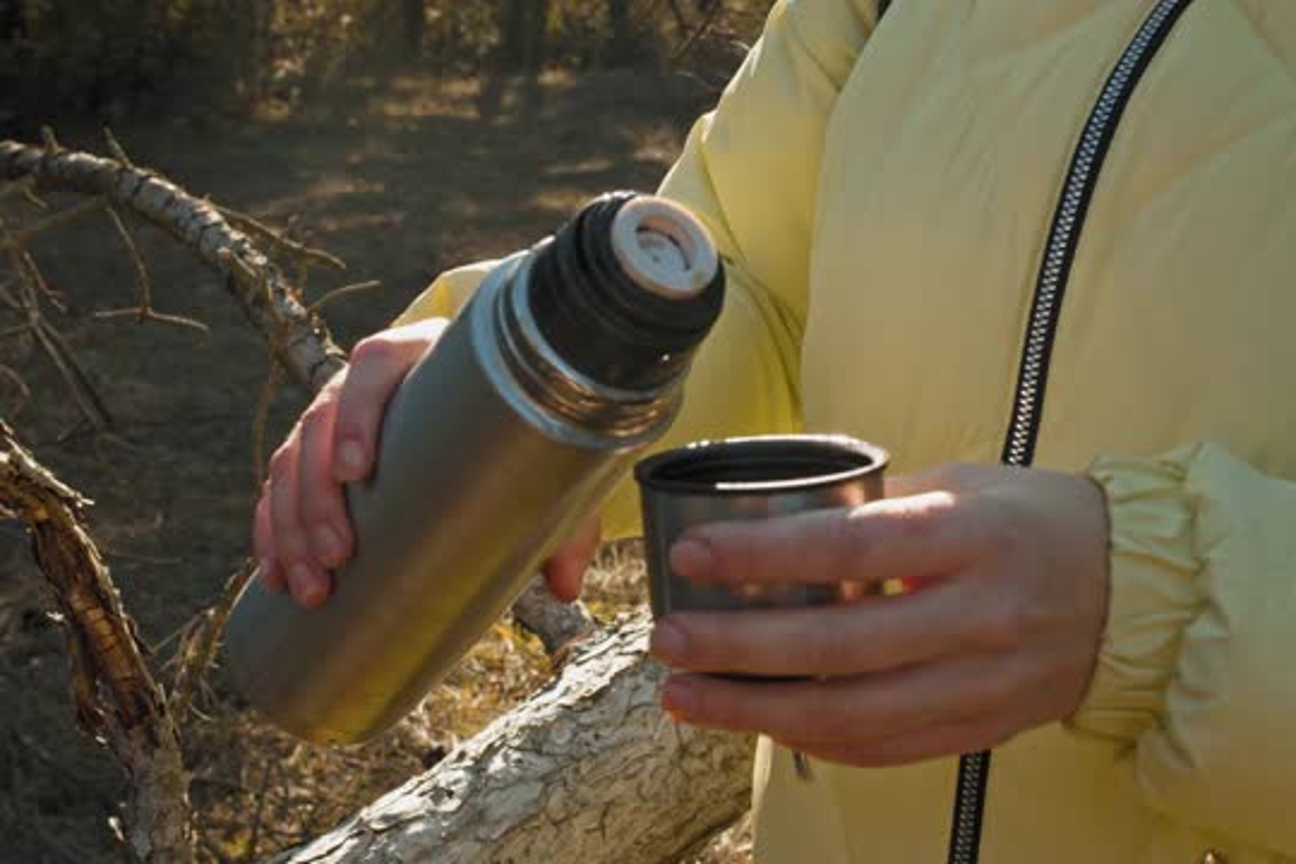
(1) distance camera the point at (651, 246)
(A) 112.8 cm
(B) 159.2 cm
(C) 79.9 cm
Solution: C
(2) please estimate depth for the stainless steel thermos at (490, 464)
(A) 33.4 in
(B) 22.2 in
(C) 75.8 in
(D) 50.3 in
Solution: A
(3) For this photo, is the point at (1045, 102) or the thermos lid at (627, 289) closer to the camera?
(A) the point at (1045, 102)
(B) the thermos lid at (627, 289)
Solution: B
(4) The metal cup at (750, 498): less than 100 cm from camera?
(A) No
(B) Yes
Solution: B
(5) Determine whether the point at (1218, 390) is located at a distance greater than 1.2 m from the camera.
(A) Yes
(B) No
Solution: B
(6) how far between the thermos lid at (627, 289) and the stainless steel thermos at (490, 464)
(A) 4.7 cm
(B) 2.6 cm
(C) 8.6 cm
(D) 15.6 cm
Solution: C
